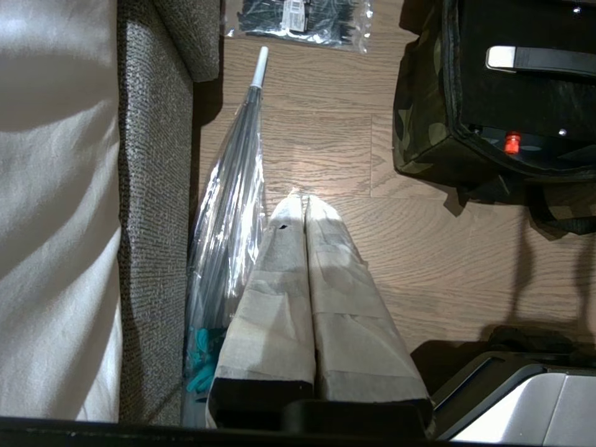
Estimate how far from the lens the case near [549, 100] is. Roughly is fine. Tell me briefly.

The distance between the lens and the case near [549, 100] is 48 cm.

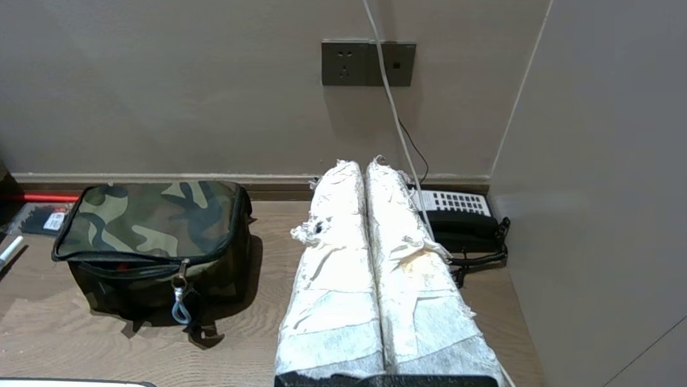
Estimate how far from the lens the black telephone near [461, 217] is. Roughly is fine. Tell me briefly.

The distance between the lens and the black telephone near [461, 217] is 92 cm.

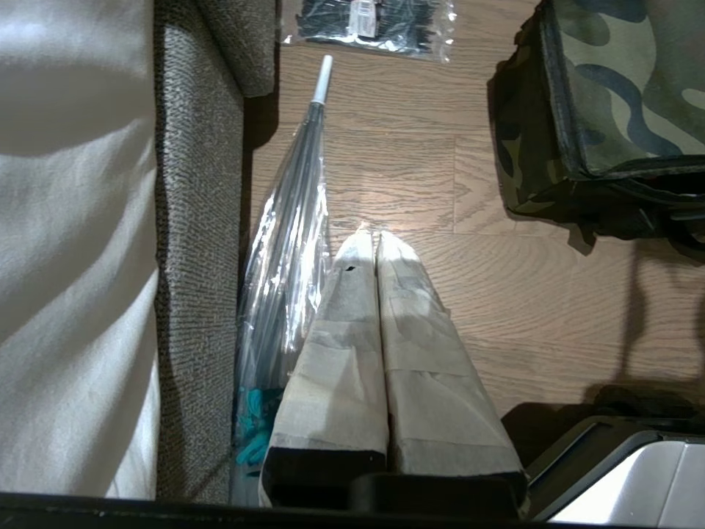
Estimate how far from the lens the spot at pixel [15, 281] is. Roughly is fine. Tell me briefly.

The distance between the lens and the spot at pixel [15, 281] is 16 cm.

